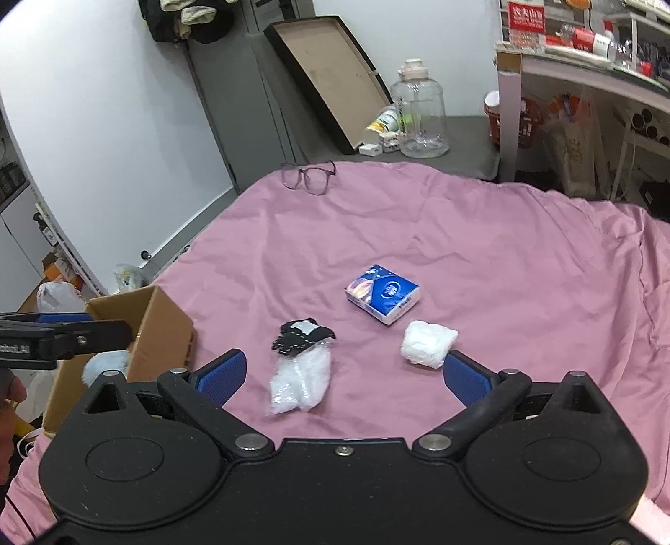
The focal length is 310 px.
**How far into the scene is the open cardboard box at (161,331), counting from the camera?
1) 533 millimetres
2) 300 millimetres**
2)

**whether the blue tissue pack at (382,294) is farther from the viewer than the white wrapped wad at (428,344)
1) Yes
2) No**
1)

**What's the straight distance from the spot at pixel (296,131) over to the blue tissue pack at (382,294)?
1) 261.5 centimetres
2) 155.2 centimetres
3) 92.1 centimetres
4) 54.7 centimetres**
4)

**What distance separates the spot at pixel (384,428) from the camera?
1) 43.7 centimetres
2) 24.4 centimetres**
2)

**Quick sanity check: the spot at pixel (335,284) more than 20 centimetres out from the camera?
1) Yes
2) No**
1)

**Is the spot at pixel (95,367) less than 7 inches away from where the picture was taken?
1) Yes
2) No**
2)

